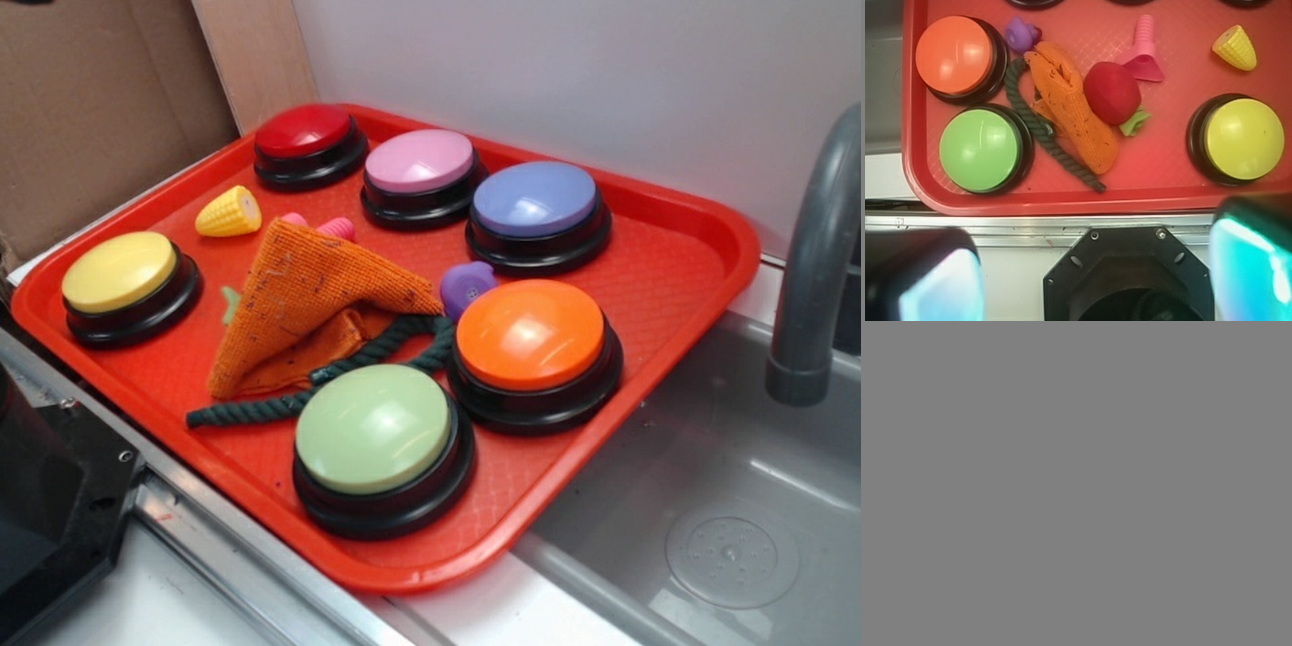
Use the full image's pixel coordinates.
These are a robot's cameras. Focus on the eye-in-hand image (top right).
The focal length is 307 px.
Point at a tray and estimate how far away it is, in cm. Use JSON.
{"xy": [1179, 20], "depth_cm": 30.3}
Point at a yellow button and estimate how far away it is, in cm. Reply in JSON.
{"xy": [1244, 137], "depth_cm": 26.0}
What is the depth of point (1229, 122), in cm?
26.3
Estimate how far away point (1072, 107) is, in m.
0.225
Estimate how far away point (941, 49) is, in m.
0.277
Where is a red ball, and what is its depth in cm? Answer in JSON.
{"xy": [1111, 92], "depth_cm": 26.3}
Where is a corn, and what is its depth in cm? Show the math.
Location: (1235, 48)
Edge pixels: (1222, 33), (1252, 68)
Apparent size = √((1252 − 1222)² + (68 − 33)²) = 46 px
Real size ≈ 4.4 cm
Depth = focal length × real size ÷ apparent size = 307 × 4.4 ÷ 46 = 29.4 cm
